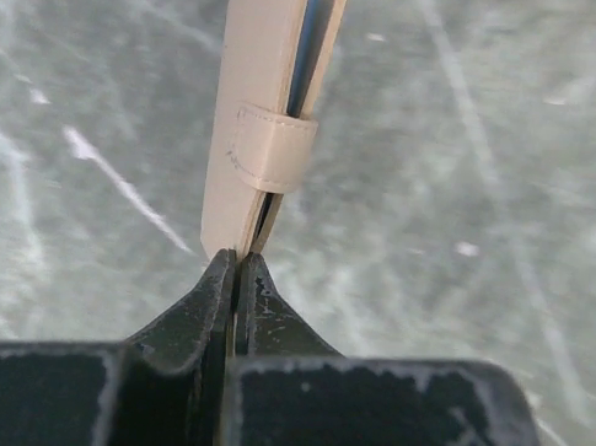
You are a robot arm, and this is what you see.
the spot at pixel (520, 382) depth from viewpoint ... 29 cm
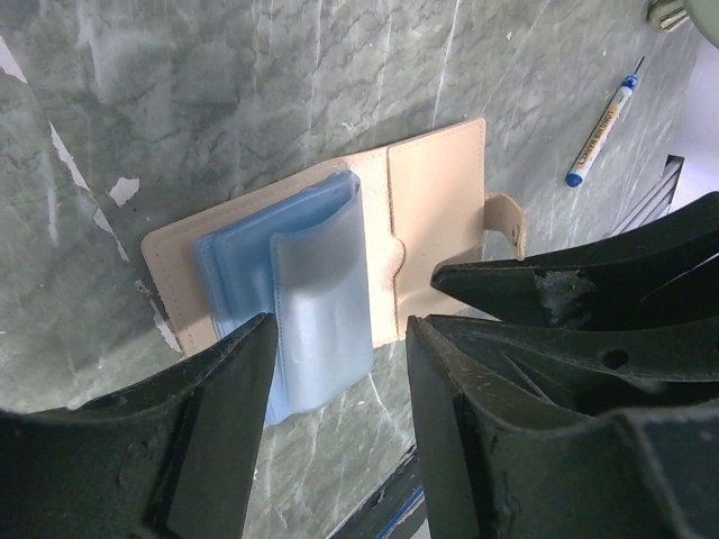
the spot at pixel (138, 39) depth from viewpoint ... 11 cm
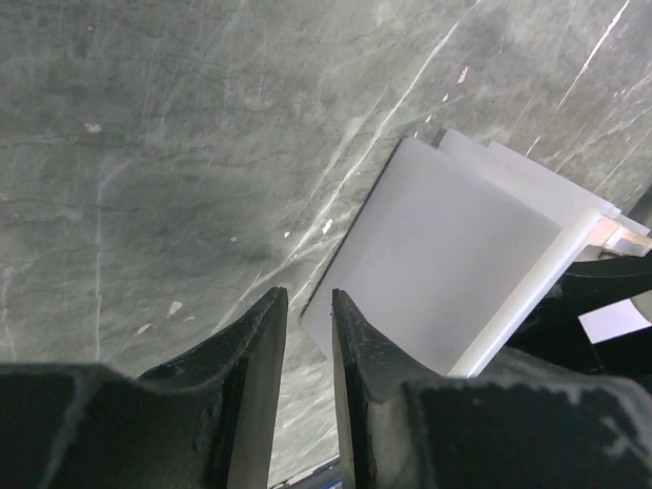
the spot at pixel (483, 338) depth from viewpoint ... 13 cm
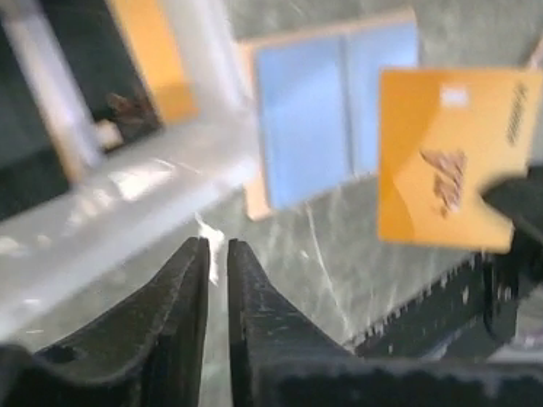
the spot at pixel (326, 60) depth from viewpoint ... 35 cm
